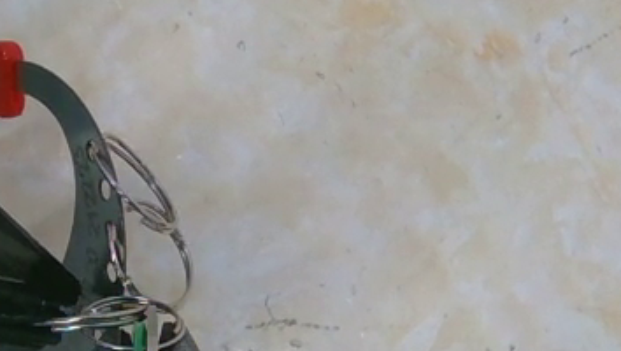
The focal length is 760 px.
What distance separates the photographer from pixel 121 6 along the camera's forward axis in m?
0.248

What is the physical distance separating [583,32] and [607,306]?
9.7cm

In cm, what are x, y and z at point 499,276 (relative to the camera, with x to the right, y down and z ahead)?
(6.5, 3.6, 28.1)

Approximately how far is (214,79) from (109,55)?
36 millimetres

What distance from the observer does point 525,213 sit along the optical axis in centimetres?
28.4

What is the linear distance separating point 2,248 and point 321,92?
6.04 inches

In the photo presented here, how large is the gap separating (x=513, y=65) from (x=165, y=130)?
123 millimetres

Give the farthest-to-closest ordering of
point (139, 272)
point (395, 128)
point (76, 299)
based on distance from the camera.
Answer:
point (395, 128) → point (139, 272) → point (76, 299)

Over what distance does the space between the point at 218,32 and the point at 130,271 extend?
0.085m

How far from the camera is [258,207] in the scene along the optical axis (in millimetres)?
259

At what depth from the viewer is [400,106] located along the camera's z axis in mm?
272

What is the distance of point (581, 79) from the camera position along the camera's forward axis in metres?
0.289

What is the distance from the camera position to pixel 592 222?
29.0 centimetres

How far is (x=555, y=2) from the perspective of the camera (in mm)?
287

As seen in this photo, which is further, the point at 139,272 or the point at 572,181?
the point at 572,181

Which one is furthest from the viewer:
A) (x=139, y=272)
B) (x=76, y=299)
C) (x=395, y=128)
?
(x=395, y=128)

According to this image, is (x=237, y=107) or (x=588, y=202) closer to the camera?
(x=237, y=107)

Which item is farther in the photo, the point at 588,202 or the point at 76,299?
the point at 588,202

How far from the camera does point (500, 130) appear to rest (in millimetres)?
282

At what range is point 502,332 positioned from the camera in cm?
28.1

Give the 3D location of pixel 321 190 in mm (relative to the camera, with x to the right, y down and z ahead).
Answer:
(3, 5, 265)

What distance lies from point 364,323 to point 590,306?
0.083 metres

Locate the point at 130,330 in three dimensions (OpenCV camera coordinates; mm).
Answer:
(-32, 28, 131)
